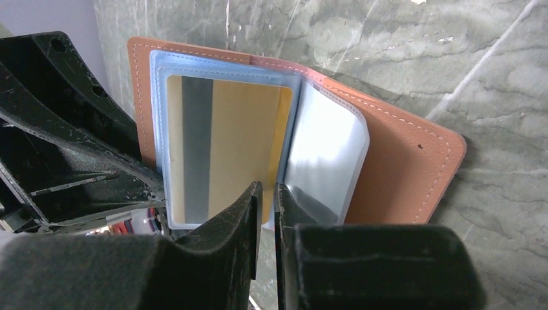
| camera range to the surface at (532, 51) (centimetres) | 7 |
| camera range to the surface at (11, 98) (centimetres) | 14 |
| camera range to the surface at (40, 272) (centimetres) | 3 |
| camera range to the surface at (30, 166) (centimetres) | 15 |
| camera range to the surface at (170, 209) (centimetres) | 16 |
| camera range to the surface at (76, 20) (centimetres) | 52 |
| depth reading for the surface at (366, 117) (centimetres) | 11 |
| the surface at (170, 209) distance from the surface at (532, 51) (centimetres) | 16 |
